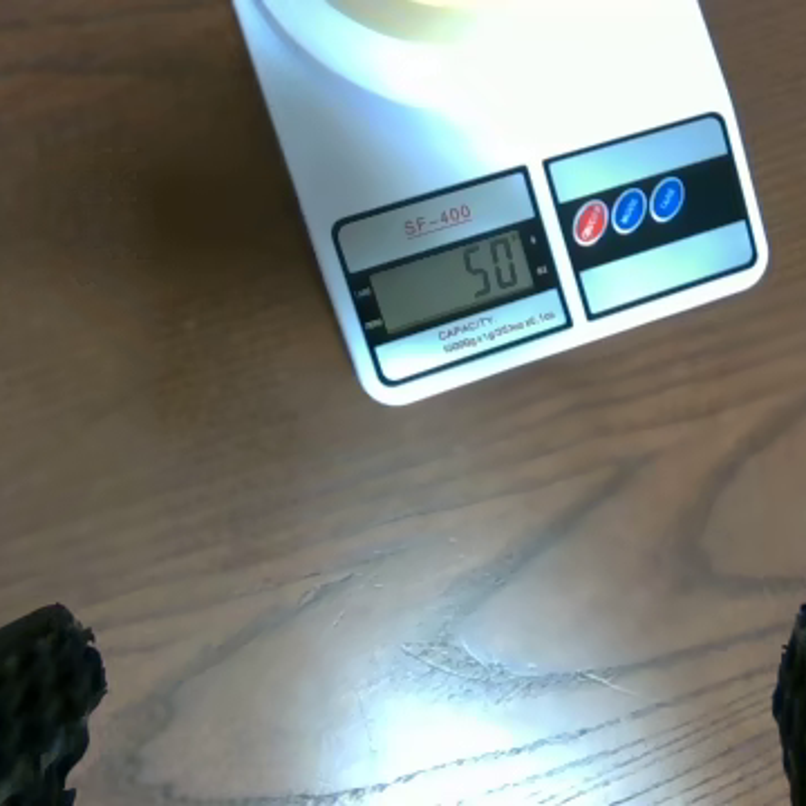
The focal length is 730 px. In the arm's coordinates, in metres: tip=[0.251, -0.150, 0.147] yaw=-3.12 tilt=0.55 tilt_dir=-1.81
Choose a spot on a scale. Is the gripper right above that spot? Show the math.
Scale: at (509, 133)
Spot straight below the gripper: (371, 534)
Error right in the image ≈ 0.041 m
Error up in the image ≈ 0.133 m
Image right, in the arm's axes = (cos(yaw), sin(yaw)) = (cos(-3.12), sin(-3.12)) = (-1.000, -0.022)
Image up, in the arm's axes = (-sin(yaw), cos(yaw)) = (0.022, -1.000)
Move = error right × image right + error up × image up = 0.041 × (-1.000, -0.022) + 0.133 × (0.022, -1.000) = (-0.038, -0.134) m
New position = tip + move = (0.251, -0.150) + (-0.038, -0.134) = (0.213, -0.284) m
Length of the move = √((-0.038)² + (-0.134)²) = 0.139 m
Lined up (within 0.02 m)? 0.139 ≥ 0.02, so no
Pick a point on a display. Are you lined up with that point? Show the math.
Display: at (473, 276)
Spot straight below the gripper: (371, 534)
Error right in the image ≈ 0.030 m
Error up in the image ≈ 0.086 m
Image right, in the arm's axes = (cos(yaw), sin(yaw)) = (cos(-3.12), sin(-3.12)) = (-1.000, -0.022)
Image up, in the arm's axes = (-sin(yaw), cos(yaw)) = (0.022, -1.000)
Move = error right × image right + error up × image up = 0.030 × (-1.000, -0.022) + 0.086 × (0.022, -1.000) = (-0.028, -0.087) m
New position = tip + move = (0.251, -0.150) + (-0.028, -0.087) = (0.223, -0.237) m
Length of the move = √((-0.028)² + (-0.087)²) = 0.091 m
Lined up (within 0.02 m)? 0.091 ≥ 0.02, so no
